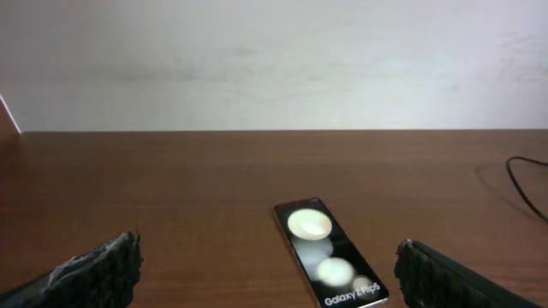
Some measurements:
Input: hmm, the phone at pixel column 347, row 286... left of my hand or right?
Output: right
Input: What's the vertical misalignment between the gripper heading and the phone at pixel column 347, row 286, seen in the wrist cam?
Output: down: 17.0 cm
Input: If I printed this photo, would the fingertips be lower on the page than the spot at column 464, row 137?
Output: yes
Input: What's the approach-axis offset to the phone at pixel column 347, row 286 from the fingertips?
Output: 12.2 cm
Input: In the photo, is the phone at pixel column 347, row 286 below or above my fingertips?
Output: below
